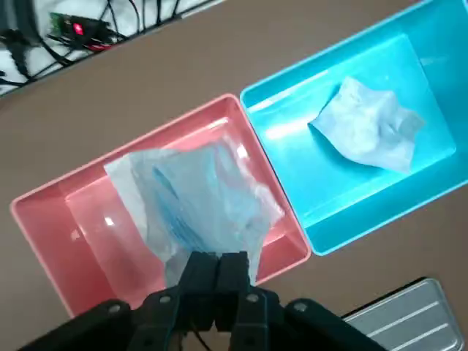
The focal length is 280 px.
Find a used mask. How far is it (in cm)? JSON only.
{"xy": [365, 124], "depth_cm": 45.5}
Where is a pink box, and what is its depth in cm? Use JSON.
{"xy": [88, 240], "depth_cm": 45.9}
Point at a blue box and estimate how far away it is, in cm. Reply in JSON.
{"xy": [344, 200], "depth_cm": 47.0}
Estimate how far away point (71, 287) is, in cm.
37.9
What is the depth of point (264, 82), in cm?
36.6
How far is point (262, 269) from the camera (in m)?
0.397
